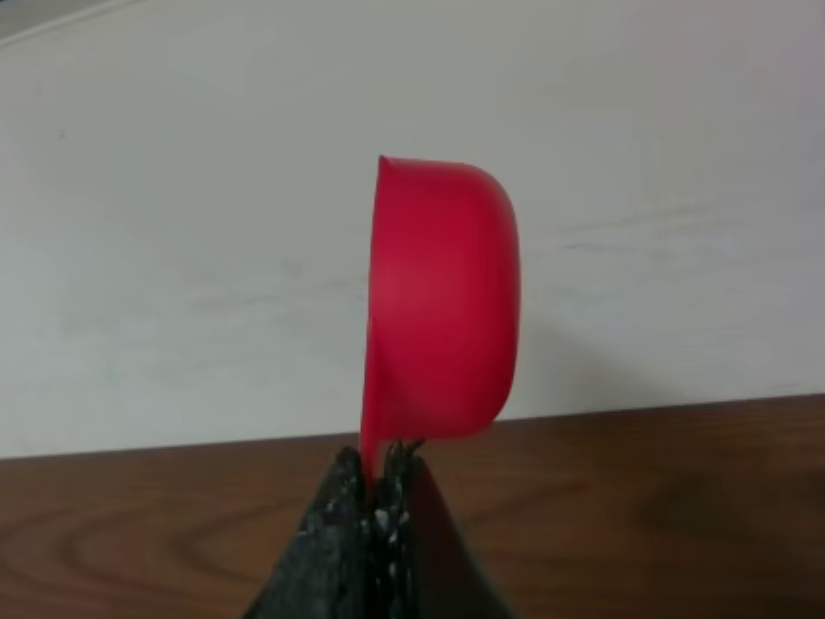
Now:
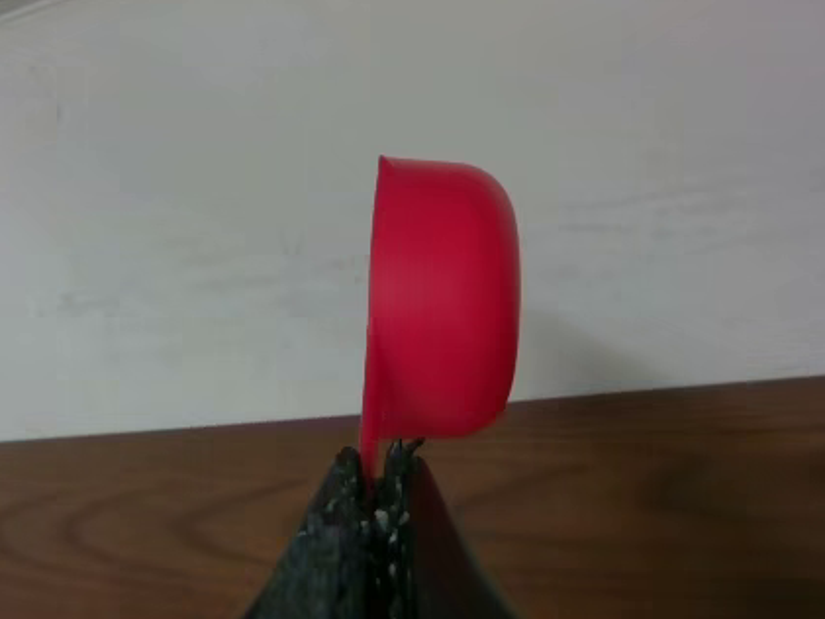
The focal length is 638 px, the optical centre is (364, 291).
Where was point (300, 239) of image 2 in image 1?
[300, 258]
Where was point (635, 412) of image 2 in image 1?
[635, 430]
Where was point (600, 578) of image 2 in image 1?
[601, 598]
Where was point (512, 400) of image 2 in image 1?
[513, 409]
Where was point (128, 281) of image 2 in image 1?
[129, 298]
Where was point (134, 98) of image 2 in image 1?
[136, 119]
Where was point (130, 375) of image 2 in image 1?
[130, 392]
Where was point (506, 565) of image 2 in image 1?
[506, 584]
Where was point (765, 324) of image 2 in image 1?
[763, 341]
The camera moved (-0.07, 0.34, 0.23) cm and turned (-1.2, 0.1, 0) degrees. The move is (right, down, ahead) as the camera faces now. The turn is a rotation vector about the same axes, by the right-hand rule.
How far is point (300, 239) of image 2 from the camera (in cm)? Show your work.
In image 1: (300, 258)
Lens distortion: small
Without the rotation = (300, 258) rotated by (1.2, -0.1, 0) degrees = (299, 245)
Shift in y = 245 - 239 = 6 px, too small to triangulate
Depth by eye: about 44.5 cm
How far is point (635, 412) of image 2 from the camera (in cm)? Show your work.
In image 1: (635, 430)
Lens distortion: small
Without the rotation = (635, 430) rotated by (1.2, -0.1, 0) degrees = (633, 416)
Shift in y = 416 - 412 = 4 px, too small to triangulate
Depth by eye: about 44.7 cm
